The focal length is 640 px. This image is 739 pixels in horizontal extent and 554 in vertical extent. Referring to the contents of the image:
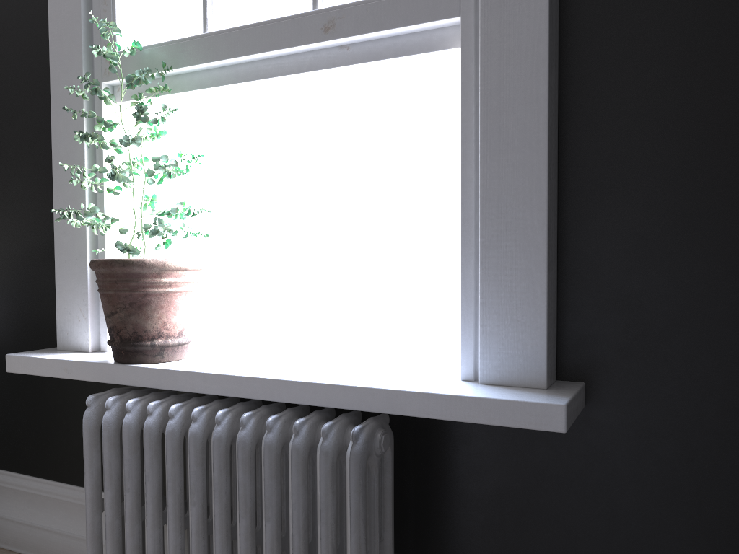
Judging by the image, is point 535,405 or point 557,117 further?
point 557,117

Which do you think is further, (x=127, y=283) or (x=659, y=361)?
(x=127, y=283)

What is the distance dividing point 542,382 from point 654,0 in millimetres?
1007

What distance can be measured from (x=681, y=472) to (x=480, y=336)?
0.61 m

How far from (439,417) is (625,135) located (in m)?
0.87

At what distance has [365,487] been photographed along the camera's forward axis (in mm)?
1637

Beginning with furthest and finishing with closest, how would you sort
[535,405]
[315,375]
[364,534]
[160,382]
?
[160,382], [315,375], [364,534], [535,405]

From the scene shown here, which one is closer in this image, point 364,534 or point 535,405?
point 535,405

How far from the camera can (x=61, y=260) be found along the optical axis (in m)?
2.42

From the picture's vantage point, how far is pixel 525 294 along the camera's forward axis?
1648mm

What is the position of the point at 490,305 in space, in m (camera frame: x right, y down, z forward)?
(0.32, 0.04, 1.69)

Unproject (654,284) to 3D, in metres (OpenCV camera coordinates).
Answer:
(0.73, -0.01, 1.64)

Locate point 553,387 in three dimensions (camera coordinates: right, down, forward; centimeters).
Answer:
(48, 25, 166)

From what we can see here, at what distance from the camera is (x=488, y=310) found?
1.69 meters

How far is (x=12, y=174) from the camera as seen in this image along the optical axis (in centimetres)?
274

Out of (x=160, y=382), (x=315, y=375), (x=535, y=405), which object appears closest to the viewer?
(x=535, y=405)

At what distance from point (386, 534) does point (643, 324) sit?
898mm

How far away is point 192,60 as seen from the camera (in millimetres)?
2139

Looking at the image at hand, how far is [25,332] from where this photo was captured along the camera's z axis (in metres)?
2.74

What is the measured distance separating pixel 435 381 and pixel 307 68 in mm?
1046

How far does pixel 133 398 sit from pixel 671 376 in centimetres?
160

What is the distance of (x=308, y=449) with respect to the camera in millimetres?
1716

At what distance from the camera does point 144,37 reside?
2.26 metres
